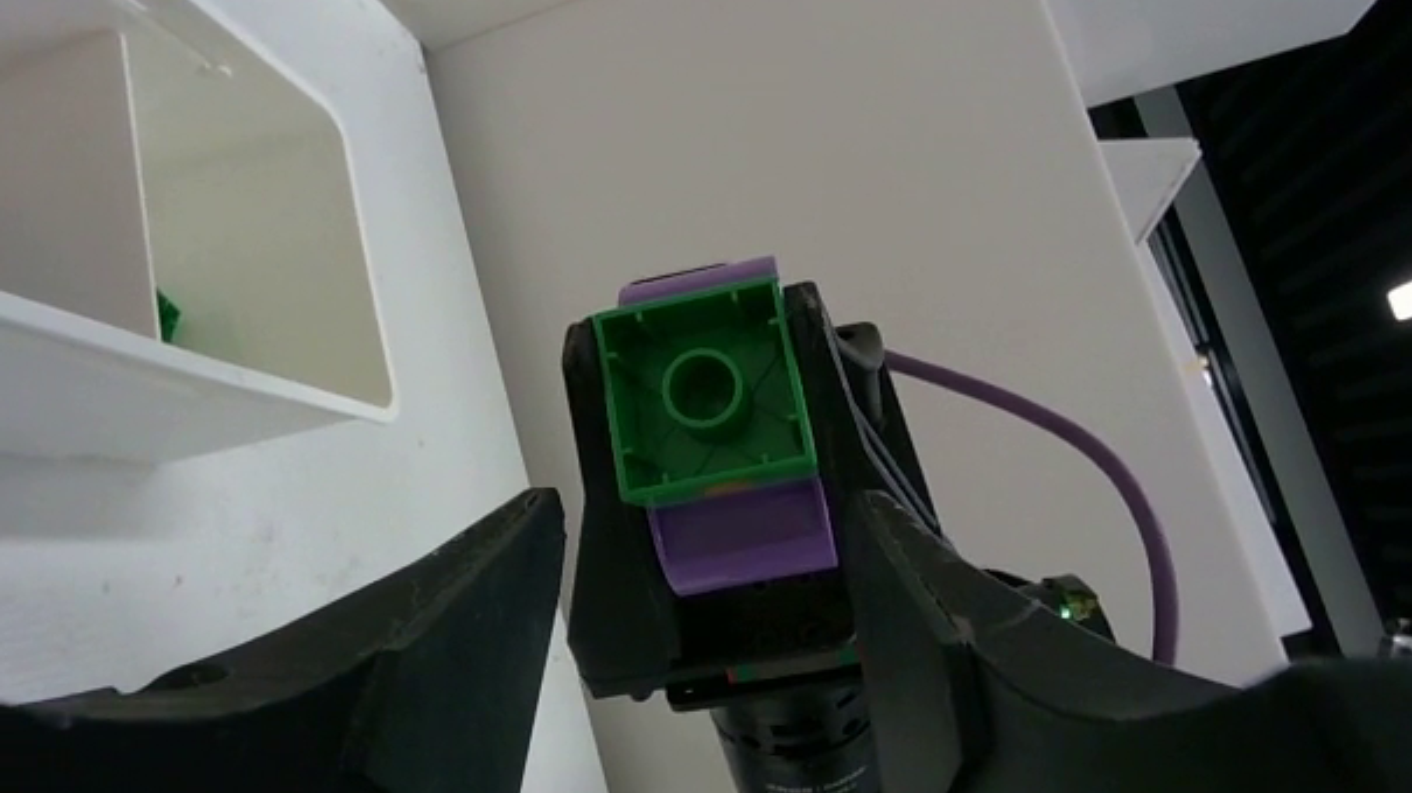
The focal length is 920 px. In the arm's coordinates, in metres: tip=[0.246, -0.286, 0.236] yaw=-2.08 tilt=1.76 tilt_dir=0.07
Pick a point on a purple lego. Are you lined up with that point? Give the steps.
Purple lego: pixel (717, 544)
Going straight down, the gripper lands at: (716, 506)
Gap right in the image: about 0.014 m
Gap up in the image: about 0.017 m, after correcting for the viewing angle (in raw pixels, the point is below the landing spot)
Image right, in the arm's axes = (cos(yaw), sin(yaw)) = (cos(-2.08), sin(-2.08)) = (-0.487, -0.873)
Image up, in the arm's axes = (-sin(yaw), cos(yaw)) = (0.873, -0.487)
Move = gap right * image right + gap up * image up = 0.014 * (-0.487, -0.873) + 0.017 * (0.873, -0.487) = (0.008, -0.021) m
Target = tip + move = (0.246, -0.286) + (0.008, -0.021) = (0.254, -0.307) m
Length of the move = sqrt(0.008^2 + (-0.021)^2) = 0.022 m
Lined up (within 0.02 m)? 0.022 >= 0.02, so no
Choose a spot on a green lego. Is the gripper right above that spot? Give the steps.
Green lego: pixel (708, 416)
Going straight down, the gripper lands at: (716, 506)
Gap right in the image: about -0.012 m
Gap up in the image: about 0.013 m
Image right, in the arm's axes = (cos(yaw), sin(yaw)) = (cos(-2.08), sin(-2.08)) = (-0.487, -0.873)
Image up, in the arm's axes = (-sin(yaw), cos(yaw)) = (0.873, -0.487)
Move = gap right * image right + gap up * image up = -0.012 * (-0.487, -0.873) + 0.013 * (0.873, -0.487) = (0.017, 0.004) m
Target = tip + move = (0.246, -0.286) + (0.017, 0.004) = (0.263, -0.282) m
Length of the move = sqrt(0.017^2 + 0.004^2) = 0.017 m
Lined up (within 0.02 m)? 0.017 < 0.02, so yes
